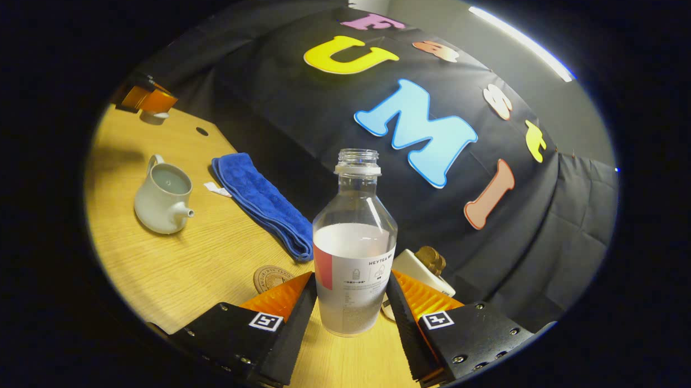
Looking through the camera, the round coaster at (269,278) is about 189 mm away.
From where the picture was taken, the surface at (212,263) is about 141 mm away.
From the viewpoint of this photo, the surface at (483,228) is 483 mm away.
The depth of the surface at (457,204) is 480 mm.
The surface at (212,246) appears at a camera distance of 162 mm.
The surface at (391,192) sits 477 mm from the camera.
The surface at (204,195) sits 226 mm from the camera.
